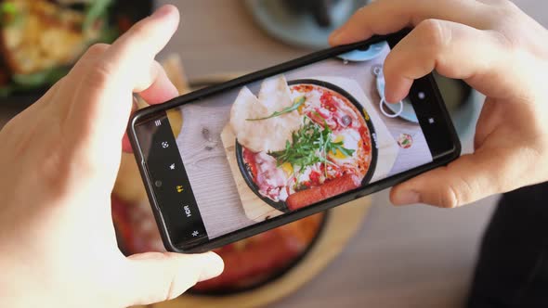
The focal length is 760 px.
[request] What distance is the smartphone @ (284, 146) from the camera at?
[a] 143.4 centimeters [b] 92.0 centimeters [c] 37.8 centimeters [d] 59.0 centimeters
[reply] [c]
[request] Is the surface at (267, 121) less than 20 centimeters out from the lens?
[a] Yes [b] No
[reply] [b]
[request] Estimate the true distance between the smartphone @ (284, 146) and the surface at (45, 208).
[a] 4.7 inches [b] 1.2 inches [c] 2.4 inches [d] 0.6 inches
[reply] [a]
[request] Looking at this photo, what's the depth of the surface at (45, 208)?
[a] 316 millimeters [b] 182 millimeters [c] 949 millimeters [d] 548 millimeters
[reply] [a]
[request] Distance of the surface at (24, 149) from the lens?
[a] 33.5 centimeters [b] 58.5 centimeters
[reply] [a]
